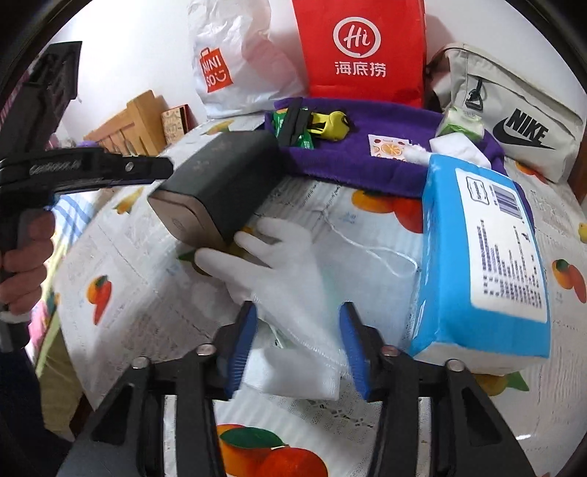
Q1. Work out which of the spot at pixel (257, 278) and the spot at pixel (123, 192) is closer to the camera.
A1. the spot at pixel (257, 278)

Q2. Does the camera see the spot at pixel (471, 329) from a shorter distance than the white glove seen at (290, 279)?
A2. yes

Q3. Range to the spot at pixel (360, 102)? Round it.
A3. 31 centimeters

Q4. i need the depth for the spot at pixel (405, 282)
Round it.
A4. 15 centimeters

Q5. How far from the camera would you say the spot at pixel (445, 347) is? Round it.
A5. 8 centimeters

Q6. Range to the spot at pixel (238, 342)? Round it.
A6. 8 centimeters

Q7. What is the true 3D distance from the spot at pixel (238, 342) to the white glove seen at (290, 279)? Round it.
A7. 7 centimeters

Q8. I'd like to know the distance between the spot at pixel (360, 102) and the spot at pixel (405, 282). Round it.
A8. 32 centimeters

